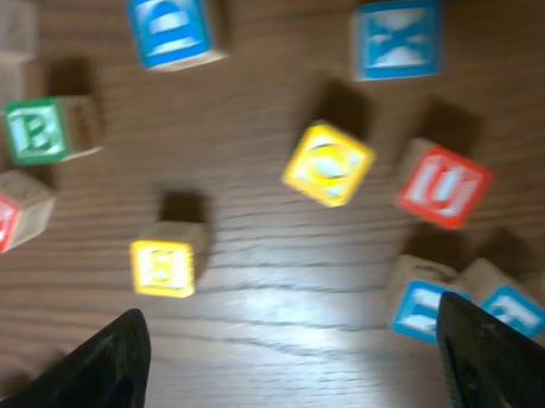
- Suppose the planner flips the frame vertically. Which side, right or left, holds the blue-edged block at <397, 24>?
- right
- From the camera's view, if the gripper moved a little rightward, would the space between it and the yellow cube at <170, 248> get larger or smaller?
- larger
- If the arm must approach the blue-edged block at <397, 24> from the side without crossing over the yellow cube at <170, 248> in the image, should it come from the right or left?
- right
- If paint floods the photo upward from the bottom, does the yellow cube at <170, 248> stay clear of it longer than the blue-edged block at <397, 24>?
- no
